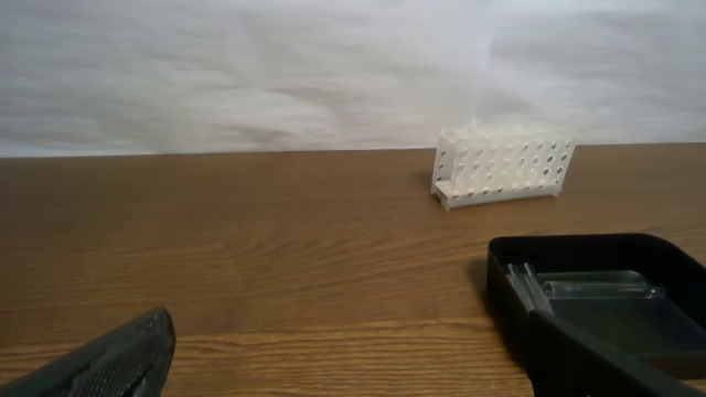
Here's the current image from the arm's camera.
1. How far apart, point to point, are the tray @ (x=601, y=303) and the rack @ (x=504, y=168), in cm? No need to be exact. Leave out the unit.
19
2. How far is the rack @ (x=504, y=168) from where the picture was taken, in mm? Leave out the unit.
463
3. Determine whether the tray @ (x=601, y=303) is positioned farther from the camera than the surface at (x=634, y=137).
no
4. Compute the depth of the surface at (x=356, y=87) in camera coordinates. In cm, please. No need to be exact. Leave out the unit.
58
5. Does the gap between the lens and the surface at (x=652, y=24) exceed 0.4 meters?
yes
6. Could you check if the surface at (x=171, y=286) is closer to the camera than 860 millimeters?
yes
